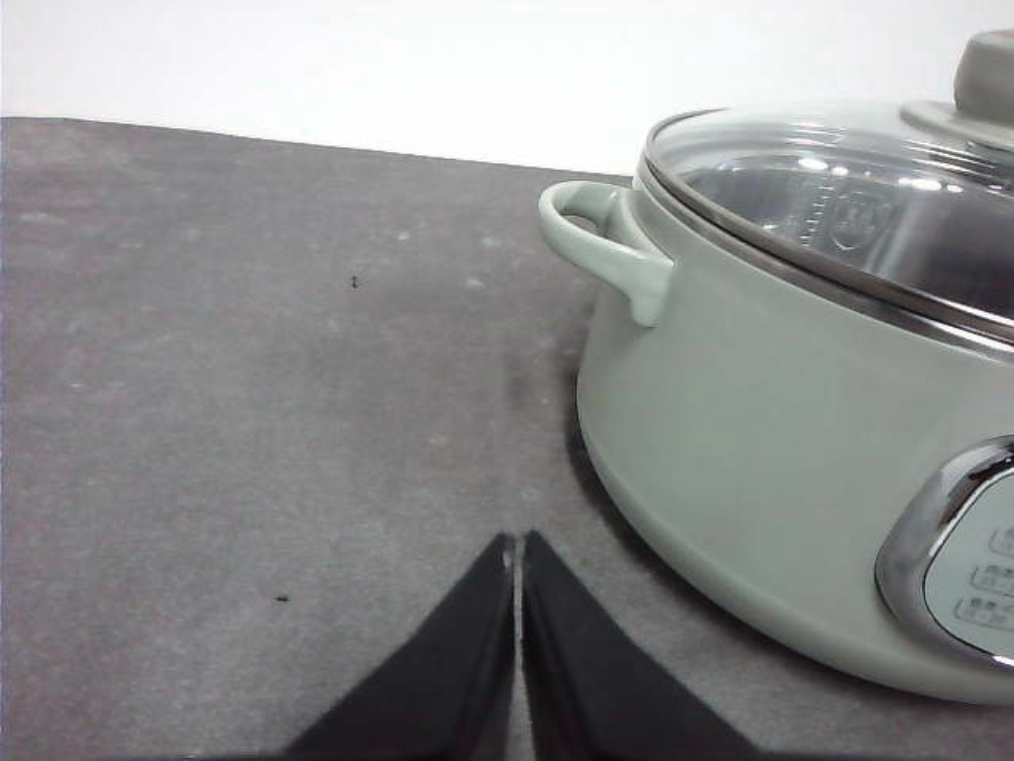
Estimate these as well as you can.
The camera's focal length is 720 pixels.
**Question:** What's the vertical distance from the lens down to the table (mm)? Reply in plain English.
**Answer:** The camera is at 209 millimetres.

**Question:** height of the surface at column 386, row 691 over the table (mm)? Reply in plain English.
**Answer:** It's 148 millimetres up.

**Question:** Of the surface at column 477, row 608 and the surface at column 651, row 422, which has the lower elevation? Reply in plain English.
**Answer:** The surface at column 651, row 422 is lower.

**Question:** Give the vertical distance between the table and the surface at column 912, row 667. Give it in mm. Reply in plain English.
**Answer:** It's 34 millimetres up.

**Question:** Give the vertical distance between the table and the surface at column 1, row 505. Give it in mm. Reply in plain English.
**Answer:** Its height is 0 millimetres.

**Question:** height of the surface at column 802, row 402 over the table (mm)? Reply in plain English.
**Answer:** It's 106 millimetres up.

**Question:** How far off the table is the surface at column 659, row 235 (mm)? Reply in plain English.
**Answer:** Its height is 127 millimetres.

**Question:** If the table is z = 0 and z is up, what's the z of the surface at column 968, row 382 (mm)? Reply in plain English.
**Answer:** Its height is 128 millimetres.

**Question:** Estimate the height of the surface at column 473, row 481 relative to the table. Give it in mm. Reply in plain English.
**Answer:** Its height is 0 millimetres.

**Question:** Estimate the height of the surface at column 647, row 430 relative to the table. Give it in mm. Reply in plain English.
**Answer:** Its height is 66 millimetres.

